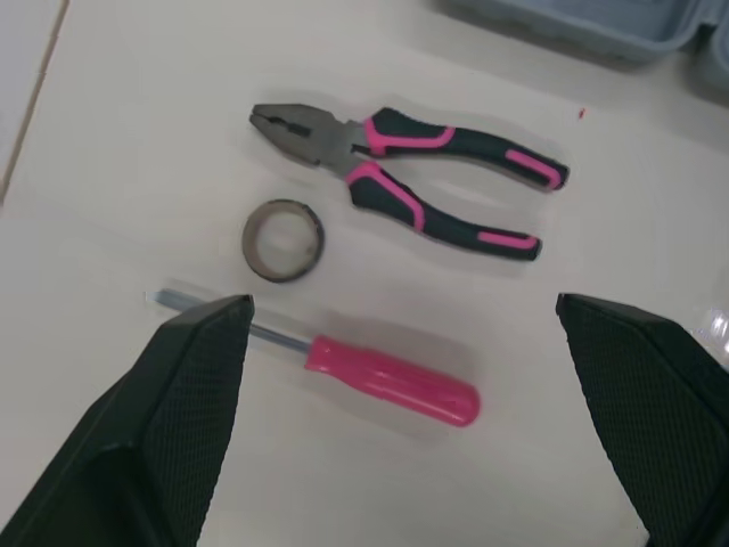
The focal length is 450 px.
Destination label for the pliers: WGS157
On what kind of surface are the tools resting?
The tools are resting on a plain, white, flat surface.
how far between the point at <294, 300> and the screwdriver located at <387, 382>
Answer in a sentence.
That's roughly 6.2 cm.
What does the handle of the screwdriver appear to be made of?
The handle appears to be made of plastic.
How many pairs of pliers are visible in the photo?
One pair
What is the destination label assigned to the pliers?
The destination label assigned to the pliers is WGS157.
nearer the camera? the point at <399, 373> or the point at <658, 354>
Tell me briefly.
The point at <658, 354>.
